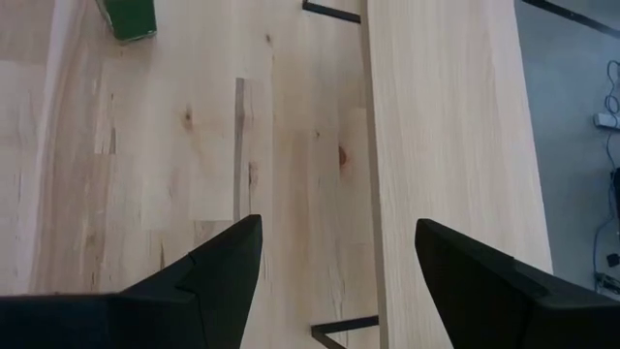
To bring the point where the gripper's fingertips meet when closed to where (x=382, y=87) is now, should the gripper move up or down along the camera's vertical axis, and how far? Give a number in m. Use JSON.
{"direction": "up", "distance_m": 0.093}

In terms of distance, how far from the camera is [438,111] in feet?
0.922

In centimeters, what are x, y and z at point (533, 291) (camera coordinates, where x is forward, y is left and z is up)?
(6.0, -4.3, -2.2)

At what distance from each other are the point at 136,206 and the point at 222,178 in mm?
88

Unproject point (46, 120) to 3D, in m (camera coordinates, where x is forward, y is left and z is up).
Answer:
(0.293, 0.249, 0.053)

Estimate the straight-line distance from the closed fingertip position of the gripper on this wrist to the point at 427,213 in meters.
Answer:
0.173

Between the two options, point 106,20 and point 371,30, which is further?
point 106,20

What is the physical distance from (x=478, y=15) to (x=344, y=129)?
0.190 metres

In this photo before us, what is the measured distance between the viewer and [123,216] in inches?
11.98

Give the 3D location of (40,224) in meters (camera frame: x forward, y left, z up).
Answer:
(0.279, 0.244, -0.042)

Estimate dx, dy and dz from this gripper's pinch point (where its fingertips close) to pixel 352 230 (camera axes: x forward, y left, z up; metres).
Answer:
(0.286, -0.040, -0.048)

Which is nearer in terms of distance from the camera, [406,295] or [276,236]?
[406,295]

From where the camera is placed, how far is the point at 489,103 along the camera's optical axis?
30.9 centimetres

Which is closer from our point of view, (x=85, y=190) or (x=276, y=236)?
(x=85, y=190)

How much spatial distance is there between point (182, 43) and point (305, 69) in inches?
5.84

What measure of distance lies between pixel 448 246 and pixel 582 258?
2189 millimetres

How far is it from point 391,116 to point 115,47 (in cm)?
29.1

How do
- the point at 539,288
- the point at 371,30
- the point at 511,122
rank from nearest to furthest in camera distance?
the point at 539,288 < the point at 371,30 < the point at 511,122

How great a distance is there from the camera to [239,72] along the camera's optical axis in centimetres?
37.2

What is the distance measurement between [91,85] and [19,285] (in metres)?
0.192

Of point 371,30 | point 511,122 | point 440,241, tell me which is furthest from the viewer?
point 511,122

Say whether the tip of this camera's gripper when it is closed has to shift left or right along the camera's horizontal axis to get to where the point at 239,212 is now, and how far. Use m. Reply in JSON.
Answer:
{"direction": "left", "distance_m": 0.090}

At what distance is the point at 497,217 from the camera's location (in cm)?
28.8

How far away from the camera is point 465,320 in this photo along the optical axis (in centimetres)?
7.9

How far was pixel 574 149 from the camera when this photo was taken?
1.833m

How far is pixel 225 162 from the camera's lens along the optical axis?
13.74 inches

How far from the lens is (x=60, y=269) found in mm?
280
